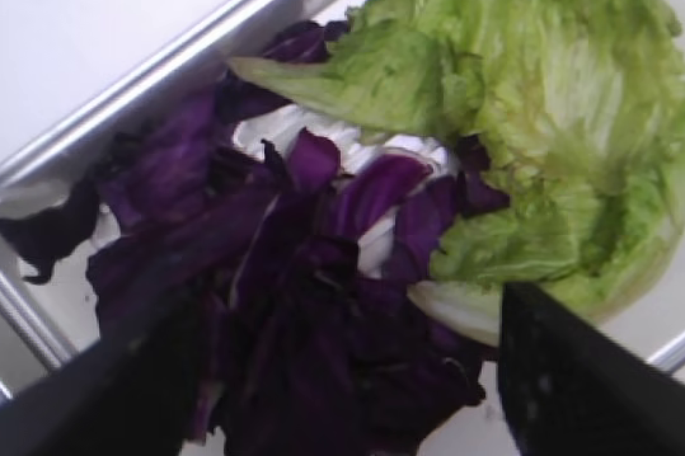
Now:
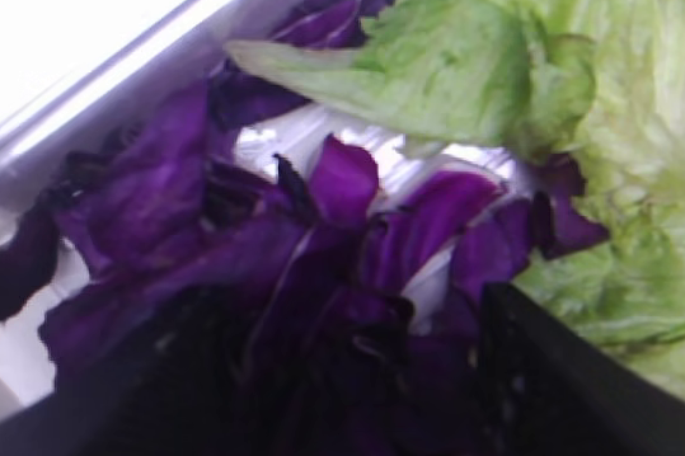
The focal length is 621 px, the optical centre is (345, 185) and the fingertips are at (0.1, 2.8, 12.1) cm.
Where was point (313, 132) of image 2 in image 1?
[291, 126]
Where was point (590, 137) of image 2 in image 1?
[496, 129]
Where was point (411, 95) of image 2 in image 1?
[362, 97]
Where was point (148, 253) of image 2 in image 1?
[167, 209]
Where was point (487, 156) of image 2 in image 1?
[421, 145]
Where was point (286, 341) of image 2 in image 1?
[265, 276]
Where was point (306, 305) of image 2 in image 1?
[280, 250]
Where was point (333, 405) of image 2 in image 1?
[301, 323]
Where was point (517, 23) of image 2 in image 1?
[436, 46]
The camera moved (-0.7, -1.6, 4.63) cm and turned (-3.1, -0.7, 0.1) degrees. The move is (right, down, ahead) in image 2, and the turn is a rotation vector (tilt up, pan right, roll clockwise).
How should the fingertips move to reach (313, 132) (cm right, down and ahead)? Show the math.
Same point in image 1: (291, 126)
Lens distortion: small
With the camera's turn undone = (291, 126) rotated by (3.1, 0.7, -0.1) degrees = (298, 92)
Shift in y = 92 − 132 = -40 px
Pixels from centre = 92 − 185 = -93 px
Depth = (focal length × move down − pixels from centre × move ahead) / shift = (621 × (-1.6) − (-93) × 4.63) / (-40) = (-993.6 − (-430.59)) / (-40) = -563.01 / (-40) = 14.1 cm
Right of the camera = (x − centre x) × depth / focal length = (313 − 345) × 14.1 / 621 = -0.7 cm
Down from the camera = (y − centre y) × depth / focal length = (132 − 185) × 14.1 / 621 = -1.2 cm
Offset = (right, down, depth) − fingertips = (-0.7, -1.2, 14.1) − (0.1, 2.8, 12.1) = (-0.8, -4.0, 2.0) cm
Between the fingers? no
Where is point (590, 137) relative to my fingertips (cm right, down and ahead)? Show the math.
Same point in image 1: (496, 129)
Lens distortion: small
With the camera's turn undone = (496, 129) rotated by (3.1, 0.7, -0.1) degrees = (505, 94)
Shift in x = 505 − 590 = -85 px
Pixels from centre = 505 − 345 = 160 px
Depth = (focal length × move right − pixels from centre × move ahead) / shift = (621 × (-0.7) − 160 × 4.63) / (-85) = (-434.7 − 740.8) / (-85) = -1175.5 / (-85) = 13.8 cm
Right of the camera = (x − centre x) × depth / focal length = (590 − 345) × 13.8 / 621 = 5.4 cm
Down from the camera = (y − centre y) × depth / focal length = (137 − 185) × 13.8 / 621 = -1.1 cm
Offset = (right, down, depth) − fingertips = (5.4, -1.1, 13.8) − (0.1, 2.8, 12.1) = (5.3, -3.9, 1.7) cm
Between the fingers? no
